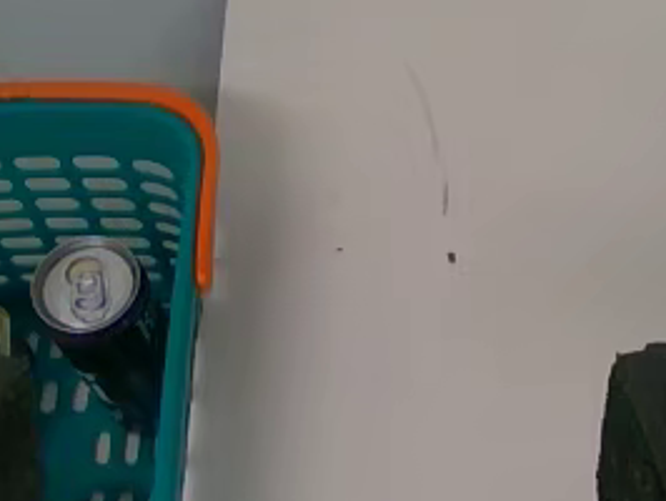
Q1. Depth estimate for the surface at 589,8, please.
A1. roughly 57.9 centimeters

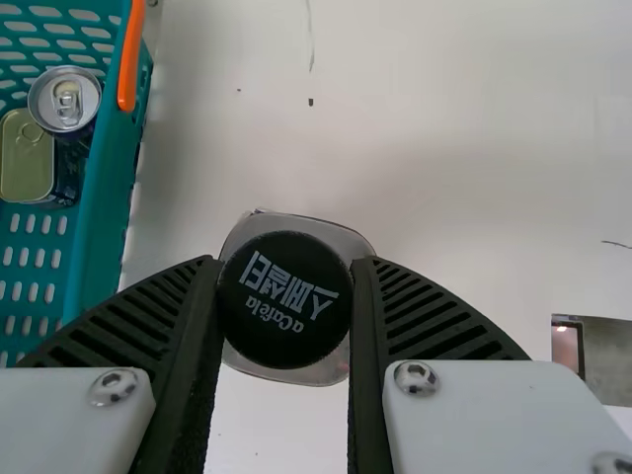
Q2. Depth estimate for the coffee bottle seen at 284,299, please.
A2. roughly 10.8 centimeters

